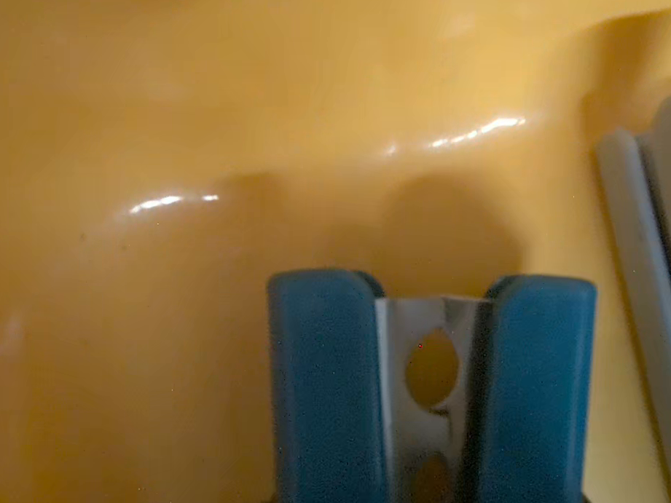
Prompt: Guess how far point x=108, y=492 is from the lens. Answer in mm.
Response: Around 103 millimeters

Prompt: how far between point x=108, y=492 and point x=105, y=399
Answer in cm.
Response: Around 1.6 centimeters

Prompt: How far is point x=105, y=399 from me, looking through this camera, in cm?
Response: Around 10.4 centimeters

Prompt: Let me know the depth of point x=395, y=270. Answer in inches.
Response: Around 3.9 inches

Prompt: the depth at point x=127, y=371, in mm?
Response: Around 104 millimeters

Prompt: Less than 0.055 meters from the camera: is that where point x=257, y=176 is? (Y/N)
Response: N

